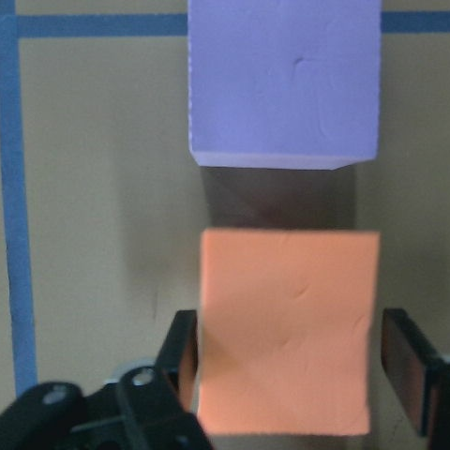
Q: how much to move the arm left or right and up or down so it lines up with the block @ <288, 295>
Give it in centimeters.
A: 0.2 left, then 1.8 up
